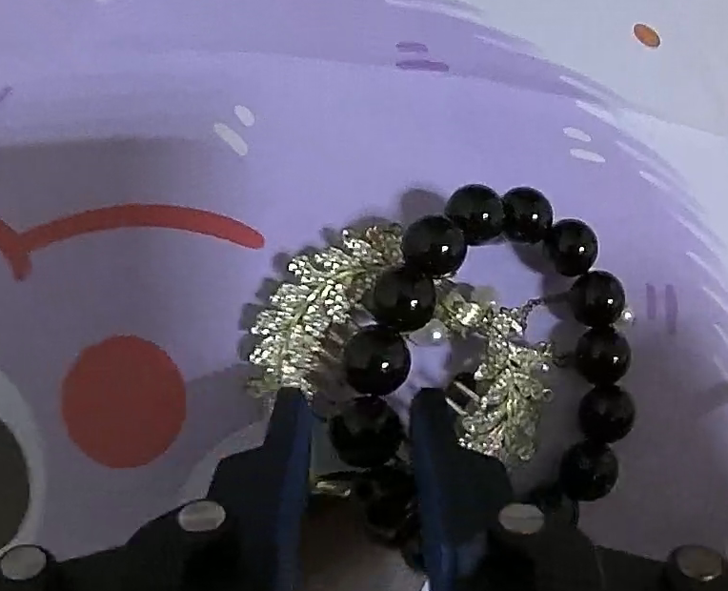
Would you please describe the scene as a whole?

A loop of shiny black beads lies together with a glittering, leaf-like ornament on a surface printed with a purple cartoon design. The design includes red markings and a round red spot. The two dark jaws of a gripper extend into view from the bottom edge.

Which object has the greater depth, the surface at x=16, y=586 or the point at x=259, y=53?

point at x=259, y=53

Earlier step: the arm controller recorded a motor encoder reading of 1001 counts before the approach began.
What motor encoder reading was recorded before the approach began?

1001 counts

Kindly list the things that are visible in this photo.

A loop of glossy black beads, a sparkling leaf-shaped ornament, a printed surface and a dark two-jawed gripper are visible.

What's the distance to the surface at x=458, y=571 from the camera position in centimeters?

7.4

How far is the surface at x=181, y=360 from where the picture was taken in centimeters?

14.3

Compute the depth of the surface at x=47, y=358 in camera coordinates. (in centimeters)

13.9

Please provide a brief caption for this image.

Gripper over jewellery on a cartoon-patterned surface

